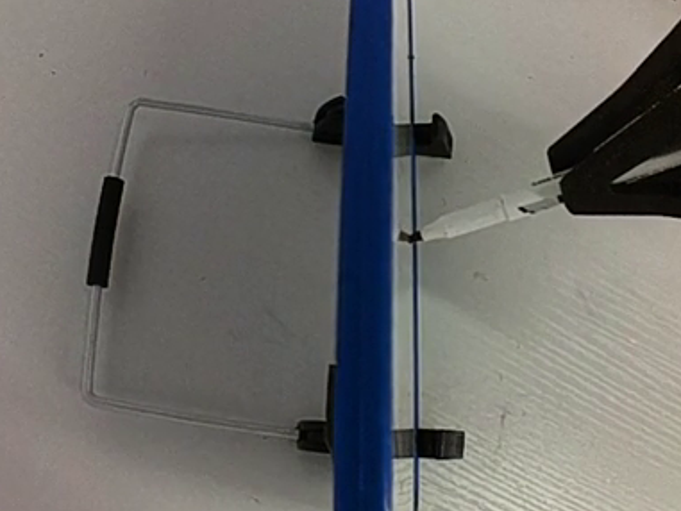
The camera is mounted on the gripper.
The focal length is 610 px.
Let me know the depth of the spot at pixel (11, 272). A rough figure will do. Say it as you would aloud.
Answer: twenty-eight centimetres
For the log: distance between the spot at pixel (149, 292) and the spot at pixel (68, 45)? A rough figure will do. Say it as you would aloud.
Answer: seventeen centimetres
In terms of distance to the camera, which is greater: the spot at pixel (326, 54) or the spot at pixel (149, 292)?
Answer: the spot at pixel (326, 54)
